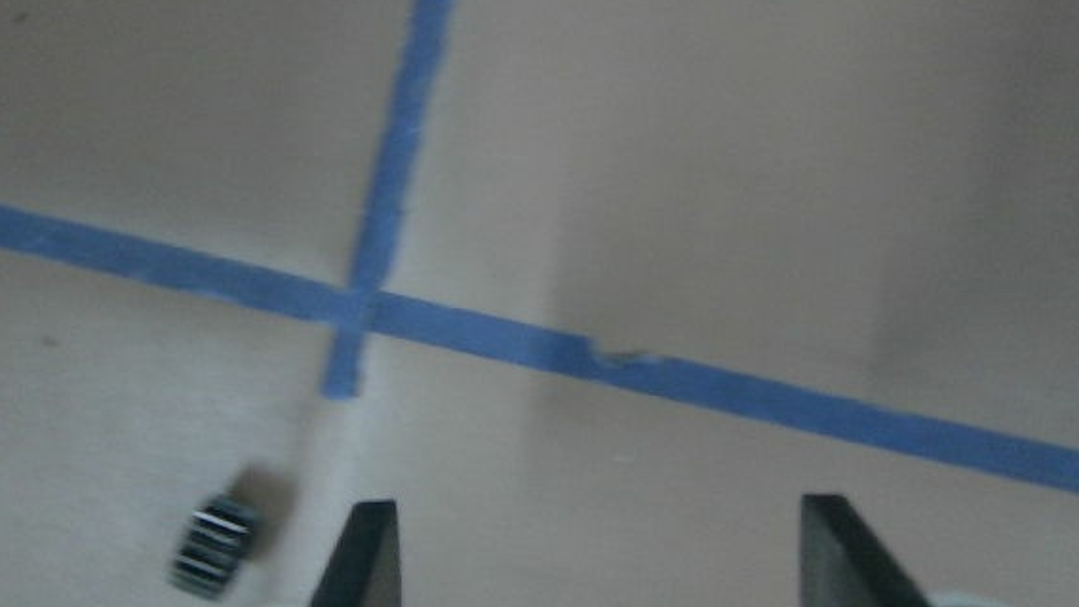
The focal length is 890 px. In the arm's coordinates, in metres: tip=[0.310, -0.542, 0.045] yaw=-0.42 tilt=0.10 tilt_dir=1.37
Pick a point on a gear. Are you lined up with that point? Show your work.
Gear: pixel (217, 543)
Going straight down, the gripper lands at: (586, 457)
Error right in the image ~ -0.087 m
Error up in the image ~ -0.018 m
Image right, in the arm's axes = (cos(yaw), sin(yaw)) = (cos(-0.42), sin(-0.42)) = (0.913, -0.408)
Image up, in the arm's axes = (-sin(yaw), cos(yaw)) = (0.408, 0.913)
Move = error right * image right + error up * image up = -0.087 * (0.913, -0.408) + (-0.018) * (0.408, 0.913) = (-0.087, 0.019) m
New position = tip + move = (0.310, -0.542) + (-0.087, 0.019) = (0.223, -0.523) m
Length of the move = sqrt((-0.087)**2 + 0.019**2) = 0.089 m
Lined up (within 0.02 m)? 0.089 >= 0.02, so no
